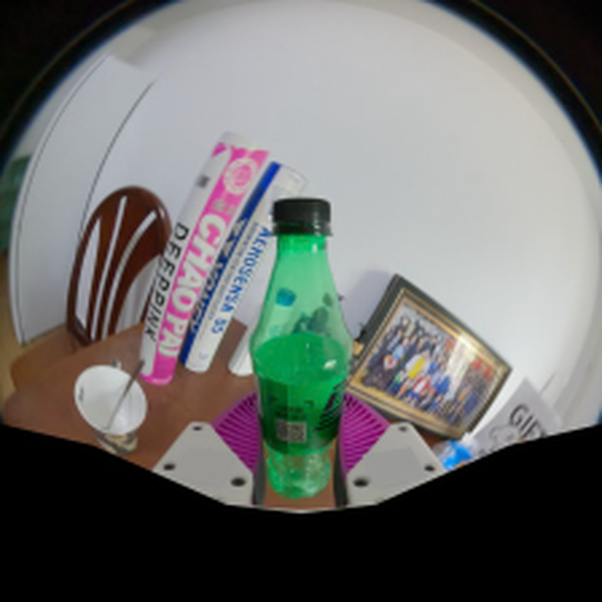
**Question:** distance camera the surface at column 299, row 108
Tell me briefly.
**Answer:** Close to 20.6 in.

**Question:** Need to know the nearer one: the surface at column 251, row 184 or the surface at column 434, row 143. Reply in plain English.
**Answer:** The surface at column 251, row 184, by the look of it.

**Question:** Quick one: depth of the surface at column 477, row 412? Answer in a sentence.
**Answer:** I'd estimate 23.3 in.

**Question:** Please report the distance between the lens and the surface at column 401, row 321. Answer in a sentence.
**Answer:** I'd estimate 22.8 in.

